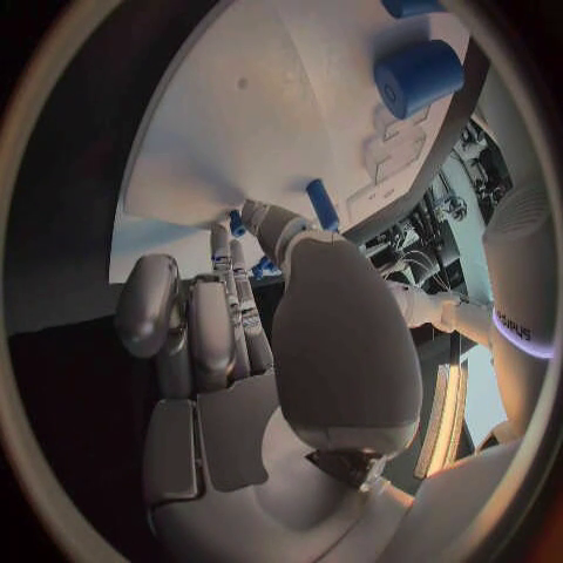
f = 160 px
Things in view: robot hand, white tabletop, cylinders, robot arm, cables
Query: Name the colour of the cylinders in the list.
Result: Blue
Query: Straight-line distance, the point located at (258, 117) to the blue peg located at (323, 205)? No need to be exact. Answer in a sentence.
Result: Measured in 3D, the distance from the point located at (258, 117) to the blue peg located at (323, 205) is 7 centimetres.
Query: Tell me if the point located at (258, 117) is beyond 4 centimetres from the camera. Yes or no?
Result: Yes
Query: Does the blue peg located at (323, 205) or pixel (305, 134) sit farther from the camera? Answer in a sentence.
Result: Between the blue peg located at (323, 205) and pixel (305, 134), the one lying at greater depth is the blue peg located at (323, 205).
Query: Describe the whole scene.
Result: A grey robotic hand with jointed fingers reaches toward a pale work surface, seen through a round fisheye view. Several objects rest on or near the surface, and part of a white robot arm is visible on the right. Cables and equipment fill the background beyond the table edge.
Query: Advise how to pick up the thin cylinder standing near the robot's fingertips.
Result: Pinch its sides gently between thumb and finger.
